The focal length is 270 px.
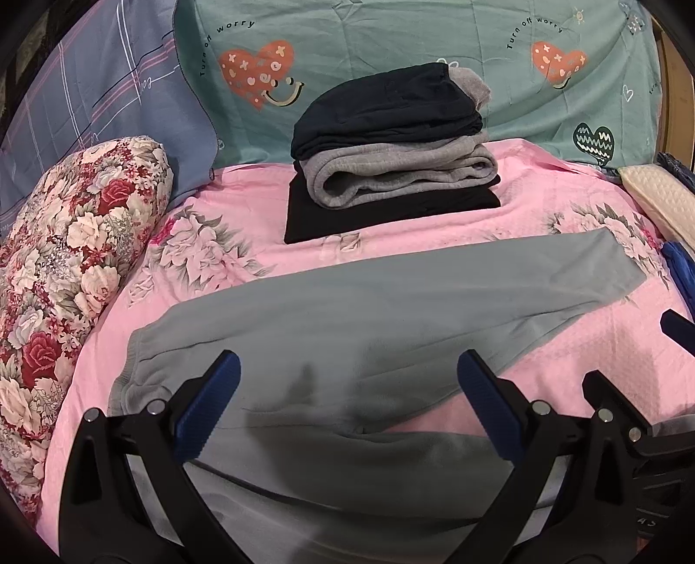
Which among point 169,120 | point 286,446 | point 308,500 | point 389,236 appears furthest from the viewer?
point 169,120

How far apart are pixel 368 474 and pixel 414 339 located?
111mm

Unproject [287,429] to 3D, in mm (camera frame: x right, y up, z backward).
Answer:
(-39, -99, -149)

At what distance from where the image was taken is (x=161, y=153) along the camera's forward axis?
0.363 m

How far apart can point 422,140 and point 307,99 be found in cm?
26.1

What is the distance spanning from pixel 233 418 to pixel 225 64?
54.5 centimetres

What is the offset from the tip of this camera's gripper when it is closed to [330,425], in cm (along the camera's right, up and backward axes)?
(-1.1, -6.0, -1.8)

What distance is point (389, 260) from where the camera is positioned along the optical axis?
267mm

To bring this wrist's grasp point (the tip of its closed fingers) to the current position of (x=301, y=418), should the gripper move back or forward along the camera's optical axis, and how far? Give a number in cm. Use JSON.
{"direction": "forward", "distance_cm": 2.4}

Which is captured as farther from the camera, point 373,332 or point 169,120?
point 169,120

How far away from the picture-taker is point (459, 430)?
0.146 metres

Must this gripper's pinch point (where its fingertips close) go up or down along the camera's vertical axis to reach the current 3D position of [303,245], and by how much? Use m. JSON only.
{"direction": "up", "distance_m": 0.068}

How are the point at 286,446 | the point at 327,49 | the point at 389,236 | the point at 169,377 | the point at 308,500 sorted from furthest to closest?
the point at 327,49 → the point at 389,236 → the point at 169,377 → the point at 286,446 → the point at 308,500

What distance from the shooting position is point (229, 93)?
1.302ft

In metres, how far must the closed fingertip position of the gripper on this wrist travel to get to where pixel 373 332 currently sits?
0.086

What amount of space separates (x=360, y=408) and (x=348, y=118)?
286mm

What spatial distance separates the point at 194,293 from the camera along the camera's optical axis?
27.0 centimetres

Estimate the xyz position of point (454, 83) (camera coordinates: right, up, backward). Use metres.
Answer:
(0.126, 0.227, -0.237)

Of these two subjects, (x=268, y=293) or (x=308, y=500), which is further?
(x=268, y=293)

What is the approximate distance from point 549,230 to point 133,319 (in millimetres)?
545

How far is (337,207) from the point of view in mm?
296

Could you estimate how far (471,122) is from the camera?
24.8 cm

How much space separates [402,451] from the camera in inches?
5.18

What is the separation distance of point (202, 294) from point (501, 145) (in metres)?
0.497

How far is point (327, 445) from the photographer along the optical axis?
0.453ft

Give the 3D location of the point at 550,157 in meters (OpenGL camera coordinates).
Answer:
(0.376, 0.219, -0.353)

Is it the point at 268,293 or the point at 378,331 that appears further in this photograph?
the point at 268,293
